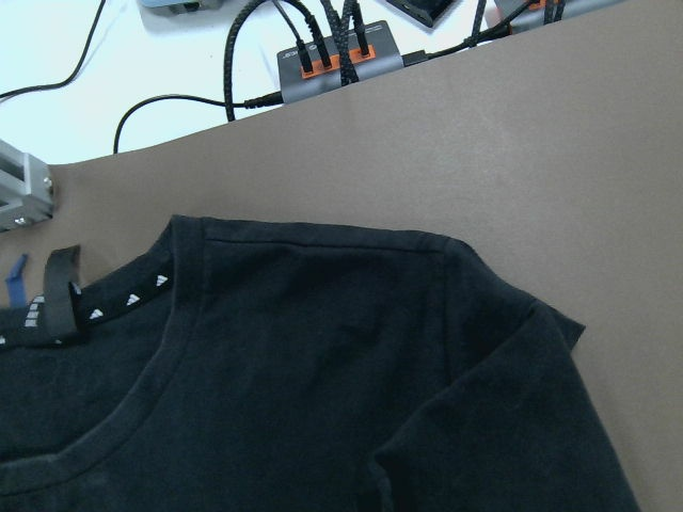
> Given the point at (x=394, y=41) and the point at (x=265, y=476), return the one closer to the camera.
The point at (x=265, y=476)
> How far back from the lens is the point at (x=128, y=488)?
0.241 m
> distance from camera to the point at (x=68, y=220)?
0.287 m
